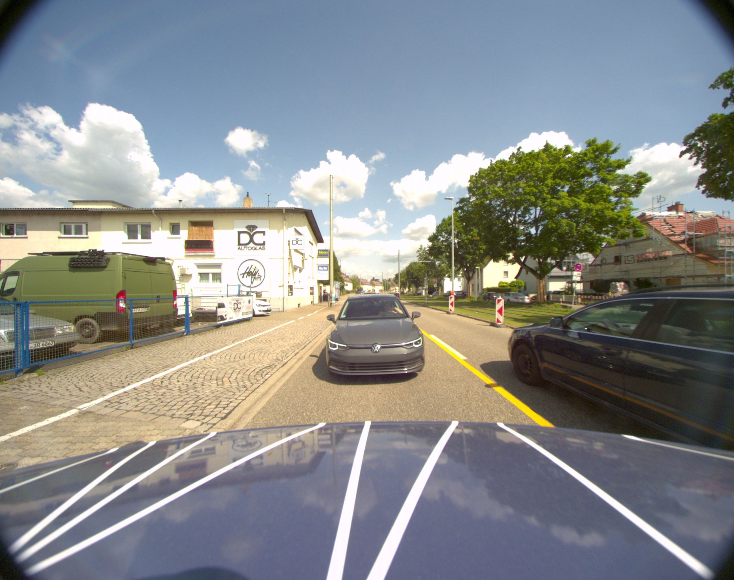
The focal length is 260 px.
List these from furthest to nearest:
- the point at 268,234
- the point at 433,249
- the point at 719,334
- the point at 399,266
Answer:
the point at 399,266
the point at 433,249
the point at 268,234
the point at 719,334

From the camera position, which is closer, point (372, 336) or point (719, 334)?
point (719, 334)

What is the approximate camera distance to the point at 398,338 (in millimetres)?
4358

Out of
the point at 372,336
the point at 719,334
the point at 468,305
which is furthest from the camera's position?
the point at 468,305

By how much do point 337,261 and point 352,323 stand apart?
68160 millimetres

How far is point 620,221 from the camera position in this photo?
58.0 feet

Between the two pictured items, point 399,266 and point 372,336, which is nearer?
point 372,336

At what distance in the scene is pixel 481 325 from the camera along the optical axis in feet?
39.6

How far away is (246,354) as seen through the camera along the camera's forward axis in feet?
22.0

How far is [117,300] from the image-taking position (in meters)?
7.04

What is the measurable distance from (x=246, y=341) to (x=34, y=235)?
2288 cm

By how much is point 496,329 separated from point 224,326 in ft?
38.1

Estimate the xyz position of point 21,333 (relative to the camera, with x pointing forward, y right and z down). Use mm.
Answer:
(4340, -5848, 688)

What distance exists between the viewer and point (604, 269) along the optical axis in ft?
105

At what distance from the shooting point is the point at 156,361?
5.99m

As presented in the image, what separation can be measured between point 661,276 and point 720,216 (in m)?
11.1

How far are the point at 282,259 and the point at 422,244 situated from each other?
44.0 metres

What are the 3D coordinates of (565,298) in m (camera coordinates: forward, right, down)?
(30.88, 23.62, 0.69)

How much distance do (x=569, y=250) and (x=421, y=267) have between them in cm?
4804

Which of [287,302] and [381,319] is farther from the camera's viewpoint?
[287,302]

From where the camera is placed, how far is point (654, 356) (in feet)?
7.39

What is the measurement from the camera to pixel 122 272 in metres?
7.20

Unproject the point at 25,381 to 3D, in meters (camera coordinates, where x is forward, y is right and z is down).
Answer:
(4.67, -6.22, 1.59)
